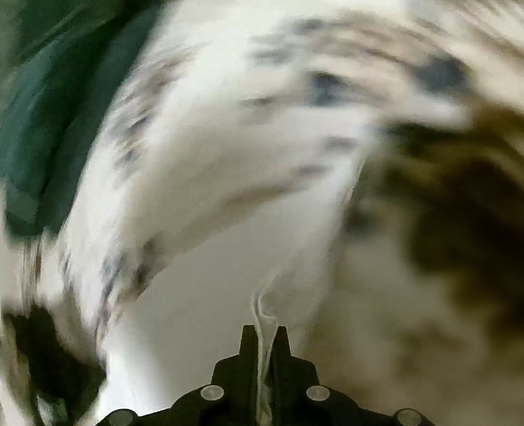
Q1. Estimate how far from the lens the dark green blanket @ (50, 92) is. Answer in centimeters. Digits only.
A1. 41.2

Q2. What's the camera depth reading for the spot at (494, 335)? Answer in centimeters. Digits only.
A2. 10.1

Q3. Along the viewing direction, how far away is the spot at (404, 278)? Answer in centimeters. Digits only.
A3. 14.1

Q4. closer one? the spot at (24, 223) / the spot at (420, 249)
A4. spot at (420, 249)

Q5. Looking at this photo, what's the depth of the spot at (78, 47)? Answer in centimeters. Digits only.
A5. 38.8

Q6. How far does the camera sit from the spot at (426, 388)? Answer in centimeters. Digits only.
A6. 11.3

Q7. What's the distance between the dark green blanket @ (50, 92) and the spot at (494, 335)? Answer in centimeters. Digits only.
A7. 66.4

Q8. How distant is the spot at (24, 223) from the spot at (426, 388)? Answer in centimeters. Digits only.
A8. 71.1

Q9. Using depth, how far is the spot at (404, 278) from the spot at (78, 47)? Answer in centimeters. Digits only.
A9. 58.2

